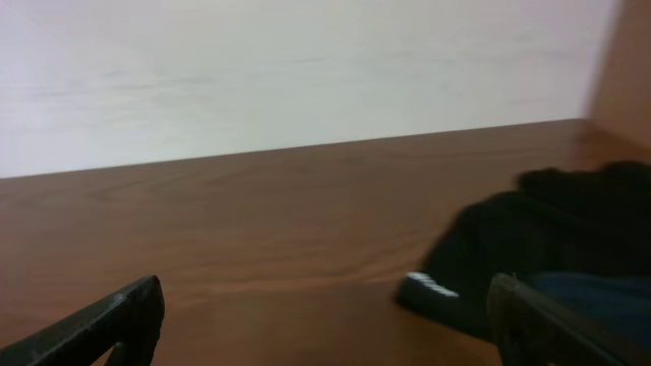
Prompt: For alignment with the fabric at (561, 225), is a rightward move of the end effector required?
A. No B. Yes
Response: B

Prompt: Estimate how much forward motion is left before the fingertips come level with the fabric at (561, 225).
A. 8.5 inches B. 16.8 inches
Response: A

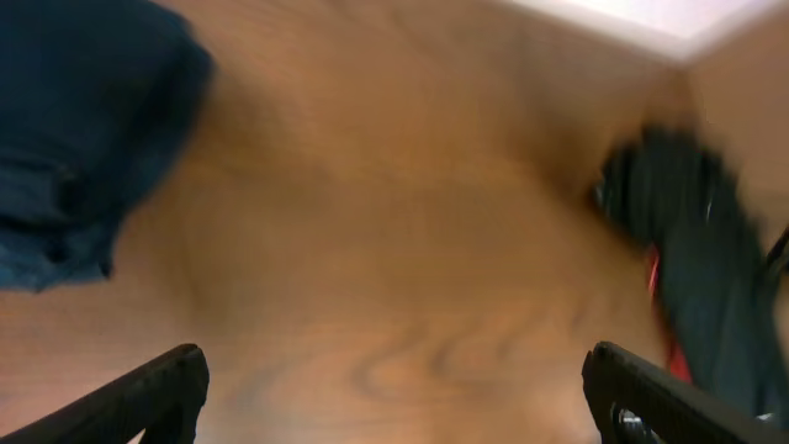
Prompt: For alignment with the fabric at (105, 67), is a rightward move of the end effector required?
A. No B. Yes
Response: A

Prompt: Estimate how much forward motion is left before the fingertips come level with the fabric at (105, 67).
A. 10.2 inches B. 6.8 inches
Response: A

